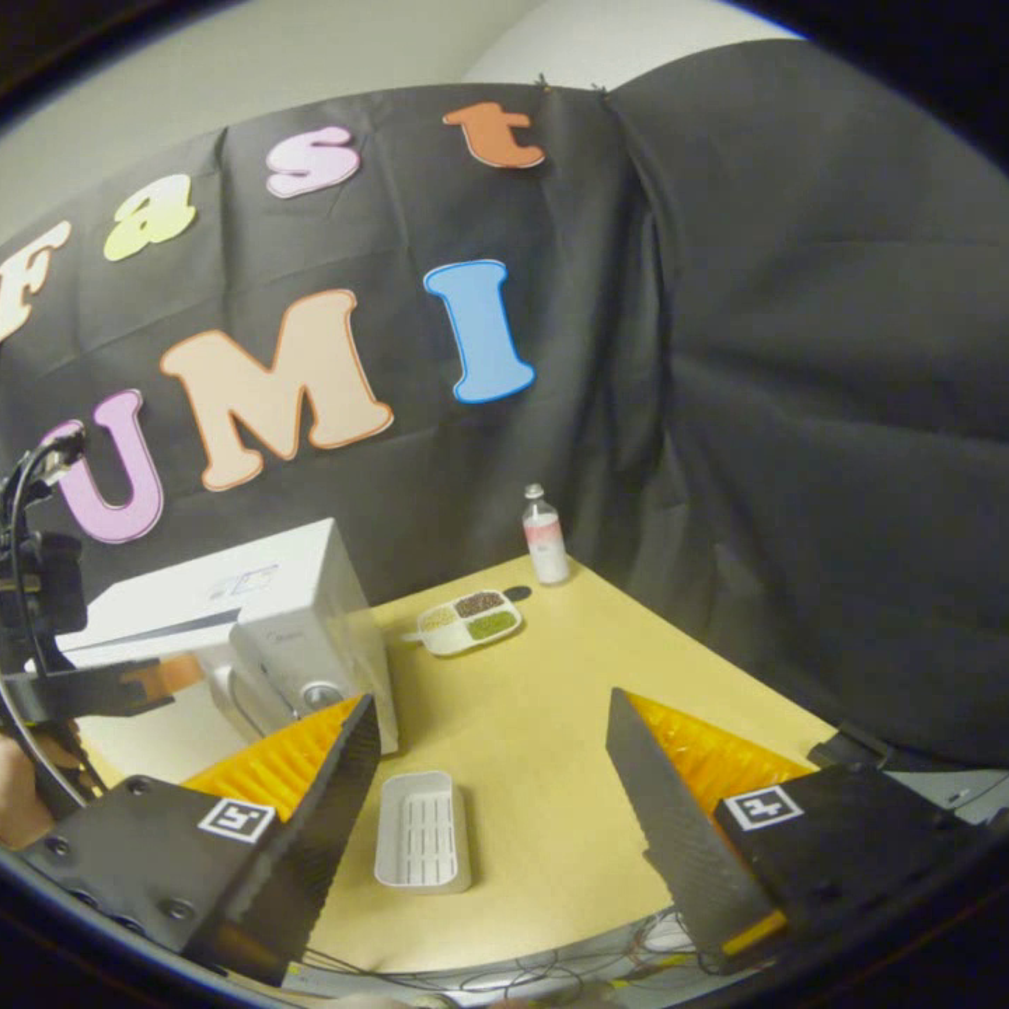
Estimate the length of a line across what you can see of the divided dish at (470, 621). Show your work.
Real size ≈ 16.3 cm
Edges: (420, 641), (516, 605)
Apparent size = sqrt((516 - 420)^2 + (641 - 605)^2) = 103 px
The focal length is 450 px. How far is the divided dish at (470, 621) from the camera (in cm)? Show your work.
Distance = focal length * real size / apparent size = 450 * 16.3 / 103 = 71.2 cm
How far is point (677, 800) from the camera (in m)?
0.07
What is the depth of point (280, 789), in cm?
7.9
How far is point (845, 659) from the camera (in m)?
0.61
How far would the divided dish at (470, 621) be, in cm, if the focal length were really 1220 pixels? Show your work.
Distance = focal length * real size / apparent size = 1220 * 16.3 / 103 = 193.1 cm
